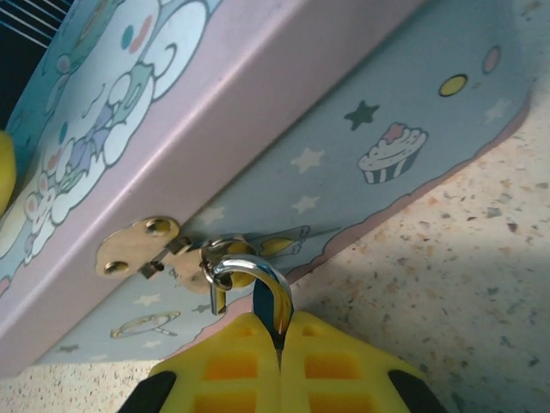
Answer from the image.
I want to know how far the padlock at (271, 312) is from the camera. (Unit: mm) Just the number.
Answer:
88
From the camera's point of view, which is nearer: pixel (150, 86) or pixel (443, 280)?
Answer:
pixel (150, 86)
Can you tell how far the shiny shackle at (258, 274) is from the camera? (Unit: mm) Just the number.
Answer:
83
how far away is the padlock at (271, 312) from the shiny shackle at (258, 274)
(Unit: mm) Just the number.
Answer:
13
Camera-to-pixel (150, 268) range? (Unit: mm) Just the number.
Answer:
76
